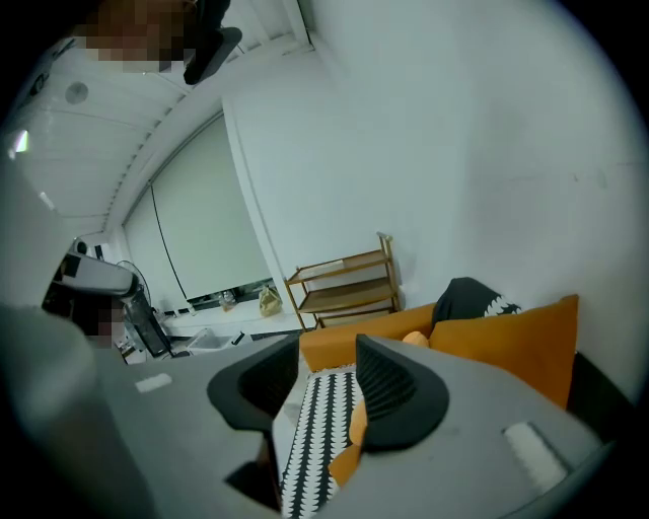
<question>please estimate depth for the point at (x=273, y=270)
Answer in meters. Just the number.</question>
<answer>1.26</answer>
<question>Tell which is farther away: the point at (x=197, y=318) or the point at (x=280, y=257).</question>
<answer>point at (x=197, y=318)</answer>
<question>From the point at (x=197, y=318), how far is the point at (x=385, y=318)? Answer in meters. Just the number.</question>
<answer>2.31</answer>
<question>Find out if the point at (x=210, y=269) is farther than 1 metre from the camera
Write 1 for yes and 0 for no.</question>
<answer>1</answer>
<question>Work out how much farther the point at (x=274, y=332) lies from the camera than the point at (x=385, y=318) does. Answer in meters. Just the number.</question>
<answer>0.88</answer>
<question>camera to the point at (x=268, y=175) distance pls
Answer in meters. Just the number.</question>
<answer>1.07</answer>
